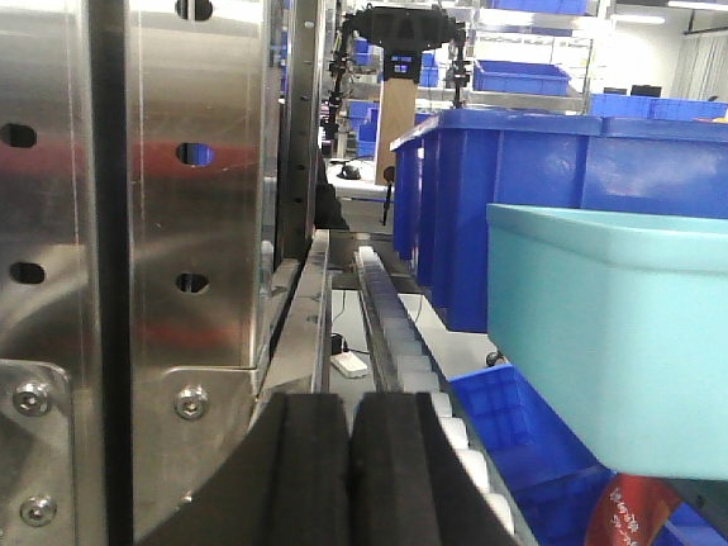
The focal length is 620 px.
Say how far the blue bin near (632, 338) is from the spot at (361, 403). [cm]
21.0 cm or so.

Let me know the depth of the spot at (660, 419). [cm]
Depth: 29.6 cm.

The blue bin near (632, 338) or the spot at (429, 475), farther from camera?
The blue bin near (632, 338) is deeper.

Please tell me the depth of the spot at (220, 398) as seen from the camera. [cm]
That's 24.5 cm.

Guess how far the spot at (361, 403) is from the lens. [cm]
The spot at (361, 403) sits about 10.2 cm away.

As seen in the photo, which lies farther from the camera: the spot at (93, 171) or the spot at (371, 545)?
The spot at (93, 171), it's more distant.

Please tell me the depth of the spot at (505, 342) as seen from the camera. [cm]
Maybe 47.3 cm.

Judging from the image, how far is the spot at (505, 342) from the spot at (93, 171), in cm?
Best guess: 33.9 cm.

